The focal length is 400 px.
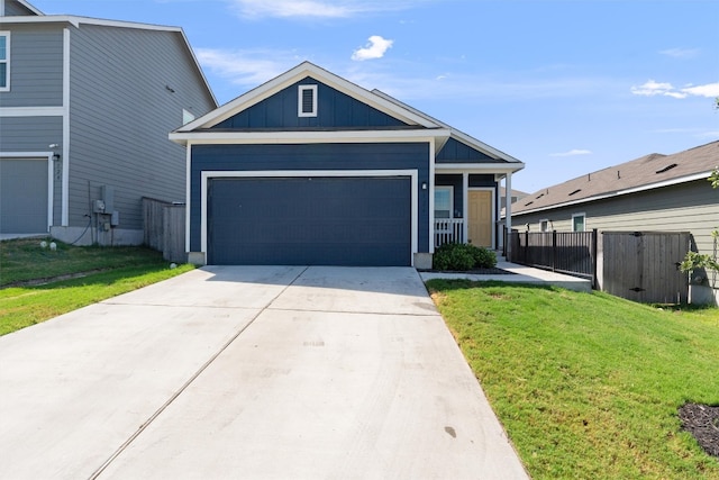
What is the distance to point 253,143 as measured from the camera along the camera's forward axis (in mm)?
9906

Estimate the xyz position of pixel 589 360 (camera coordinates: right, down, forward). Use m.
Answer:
(2.27, 1.19, 3.98)

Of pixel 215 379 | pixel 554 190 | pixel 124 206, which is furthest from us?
pixel 554 190

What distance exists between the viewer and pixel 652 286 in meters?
9.41

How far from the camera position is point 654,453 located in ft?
8.78

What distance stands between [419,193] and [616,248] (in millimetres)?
4593

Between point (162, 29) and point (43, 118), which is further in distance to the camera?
point (162, 29)

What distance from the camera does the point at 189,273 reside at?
8805 mm

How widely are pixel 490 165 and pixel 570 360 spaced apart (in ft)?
31.8

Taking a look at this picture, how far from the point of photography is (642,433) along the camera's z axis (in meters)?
2.87

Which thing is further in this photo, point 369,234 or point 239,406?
point 369,234

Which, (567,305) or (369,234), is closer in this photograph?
(567,305)

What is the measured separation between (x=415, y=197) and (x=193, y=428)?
7701 mm

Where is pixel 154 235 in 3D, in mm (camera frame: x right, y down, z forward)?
(-7312, -160, 14391)

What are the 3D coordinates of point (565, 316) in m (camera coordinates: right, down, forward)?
(2.78, 1.03, 5.43)

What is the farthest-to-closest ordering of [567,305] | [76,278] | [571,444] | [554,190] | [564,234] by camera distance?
1. [554,190]
2. [564,234]
3. [76,278]
4. [567,305]
5. [571,444]

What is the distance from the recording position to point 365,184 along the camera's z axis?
388 inches

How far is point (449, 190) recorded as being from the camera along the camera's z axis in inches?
531

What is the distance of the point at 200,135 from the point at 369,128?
4099 millimetres

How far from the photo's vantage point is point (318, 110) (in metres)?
9.93

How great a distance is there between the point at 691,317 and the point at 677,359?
4.70 metres

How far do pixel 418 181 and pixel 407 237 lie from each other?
1.38 meters

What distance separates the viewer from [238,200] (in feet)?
32.9
